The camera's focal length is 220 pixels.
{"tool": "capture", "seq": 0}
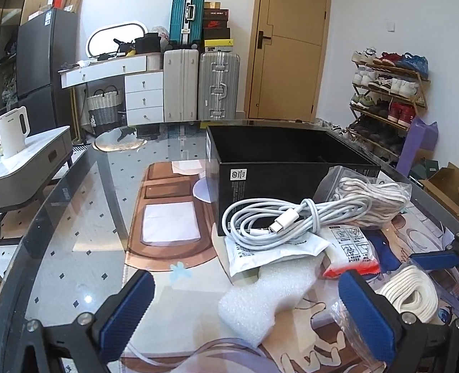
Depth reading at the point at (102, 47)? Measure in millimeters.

1604

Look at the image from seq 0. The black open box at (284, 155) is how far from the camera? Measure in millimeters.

298

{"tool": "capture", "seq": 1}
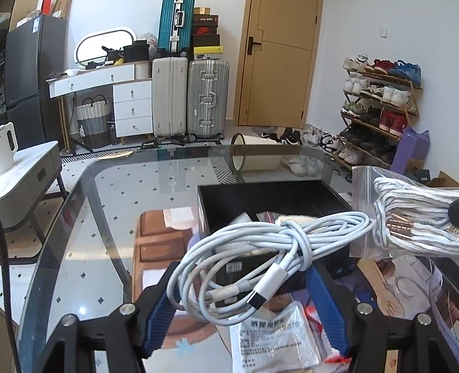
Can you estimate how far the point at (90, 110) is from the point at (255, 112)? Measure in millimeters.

1783

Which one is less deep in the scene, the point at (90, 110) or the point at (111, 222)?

point at (111, 222)

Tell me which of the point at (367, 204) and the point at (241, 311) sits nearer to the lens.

point at (241, 311)

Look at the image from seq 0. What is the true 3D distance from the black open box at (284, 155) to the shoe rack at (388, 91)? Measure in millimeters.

1541

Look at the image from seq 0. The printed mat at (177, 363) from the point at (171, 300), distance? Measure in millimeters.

49

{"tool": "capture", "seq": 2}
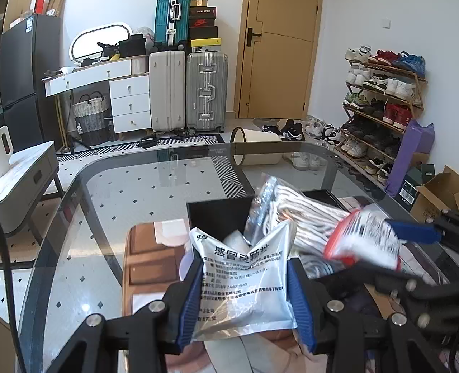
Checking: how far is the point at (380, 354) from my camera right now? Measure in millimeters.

51

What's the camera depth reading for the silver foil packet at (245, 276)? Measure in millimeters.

121

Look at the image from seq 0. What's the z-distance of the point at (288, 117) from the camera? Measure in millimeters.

2588

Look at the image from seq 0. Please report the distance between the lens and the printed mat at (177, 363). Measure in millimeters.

99

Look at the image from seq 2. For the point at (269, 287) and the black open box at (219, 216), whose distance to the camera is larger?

black open box at (219, 216)

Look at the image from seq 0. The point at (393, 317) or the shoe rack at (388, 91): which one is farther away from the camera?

shoe rack at (388, 91)

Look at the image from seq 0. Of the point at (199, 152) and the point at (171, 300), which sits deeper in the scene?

point at (199, 152)

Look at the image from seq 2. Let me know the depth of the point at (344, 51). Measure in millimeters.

1725

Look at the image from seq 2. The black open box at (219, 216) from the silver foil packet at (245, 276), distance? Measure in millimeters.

121

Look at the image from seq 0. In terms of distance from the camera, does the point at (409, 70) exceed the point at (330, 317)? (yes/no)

yes

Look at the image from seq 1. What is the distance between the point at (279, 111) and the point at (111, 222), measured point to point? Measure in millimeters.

2548

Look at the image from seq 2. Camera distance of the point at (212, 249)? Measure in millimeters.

126

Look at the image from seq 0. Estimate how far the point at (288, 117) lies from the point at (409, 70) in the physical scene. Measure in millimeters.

1690

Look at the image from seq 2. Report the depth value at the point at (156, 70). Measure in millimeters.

1536

